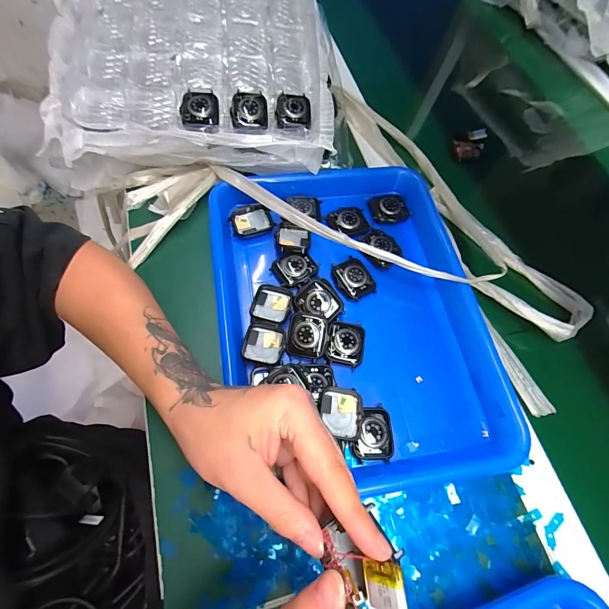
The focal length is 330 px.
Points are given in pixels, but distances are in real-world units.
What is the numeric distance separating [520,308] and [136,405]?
85.0 cm

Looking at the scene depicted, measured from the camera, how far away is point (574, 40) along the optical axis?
59.2 cm

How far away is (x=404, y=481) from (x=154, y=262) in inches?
12.62

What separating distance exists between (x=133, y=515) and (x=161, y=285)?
0.246 meters

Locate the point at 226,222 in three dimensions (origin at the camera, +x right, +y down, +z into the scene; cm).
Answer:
(-9.0, -9.2, 37.6)

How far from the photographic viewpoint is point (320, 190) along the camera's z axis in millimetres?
400

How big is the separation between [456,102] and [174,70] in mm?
806

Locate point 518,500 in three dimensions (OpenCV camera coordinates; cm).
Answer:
(18.3, 17.0, 28.7)

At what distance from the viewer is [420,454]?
0.290 m

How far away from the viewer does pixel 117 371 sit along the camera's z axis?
819 mm

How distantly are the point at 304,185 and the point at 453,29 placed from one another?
2.273 ft

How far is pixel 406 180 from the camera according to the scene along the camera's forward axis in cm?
40.4

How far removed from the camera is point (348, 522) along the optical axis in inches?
6.02

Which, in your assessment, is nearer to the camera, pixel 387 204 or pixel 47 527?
pixel 47 527

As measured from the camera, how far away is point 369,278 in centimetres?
35.4

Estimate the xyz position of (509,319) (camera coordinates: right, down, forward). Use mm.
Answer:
(219, 18, 368)

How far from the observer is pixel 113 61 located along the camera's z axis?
0.366 meters

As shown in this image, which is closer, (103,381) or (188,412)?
(188,412)

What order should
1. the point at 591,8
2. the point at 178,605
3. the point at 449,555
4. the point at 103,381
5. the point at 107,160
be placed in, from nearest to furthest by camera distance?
the point at 178,605, the point at 449,555, the point at 107,160, the point at 591,8, the point at 103,381

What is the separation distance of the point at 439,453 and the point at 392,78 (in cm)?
89.6

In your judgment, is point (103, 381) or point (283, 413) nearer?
point (283, 413)

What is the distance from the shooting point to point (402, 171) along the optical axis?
15.86 inches

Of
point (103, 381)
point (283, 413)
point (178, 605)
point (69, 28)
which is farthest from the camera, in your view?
point (103, 381)
